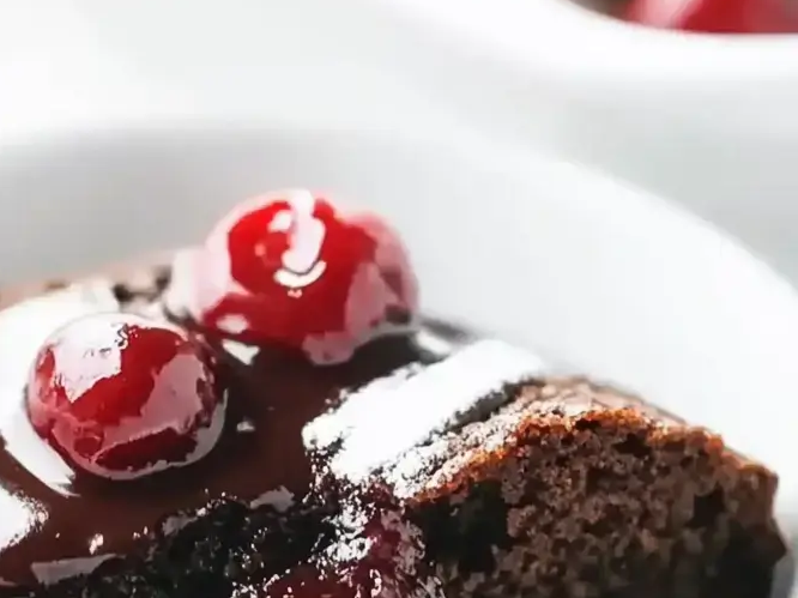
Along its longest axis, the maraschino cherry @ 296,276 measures 0.022 metres.
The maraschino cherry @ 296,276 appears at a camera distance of 0.287 metres.
